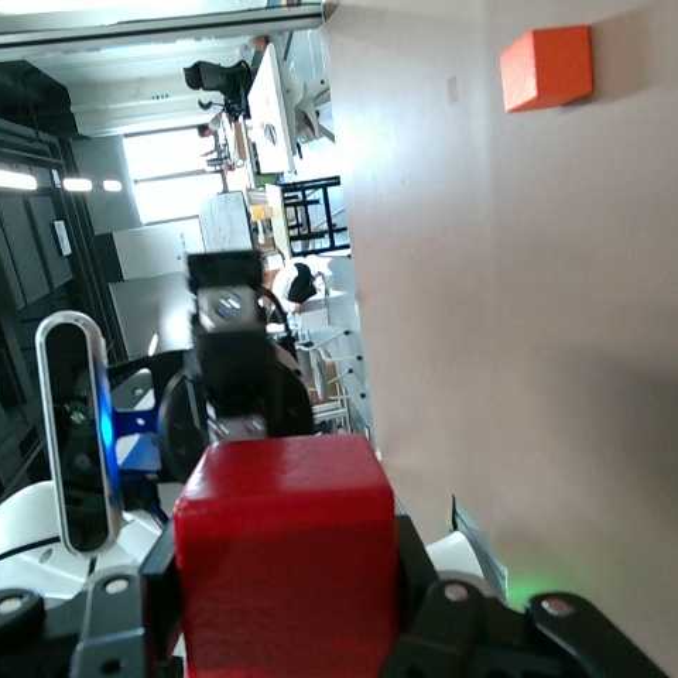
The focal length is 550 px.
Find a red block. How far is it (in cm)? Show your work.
Pixel: (286, 544)
Edge pixels: (176, 560), (396, 555)
Size in pixels = sqrt((396 - 176)^2 + (560 - 555)^2) = 220 px
Actual size: about 4.9 cm
Distance = focal length * actual size / size in pixels = 550 * 4.9 / 220 = 12.2 cm
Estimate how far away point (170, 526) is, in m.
0.14
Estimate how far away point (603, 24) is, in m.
0.39
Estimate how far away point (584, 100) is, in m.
0.42
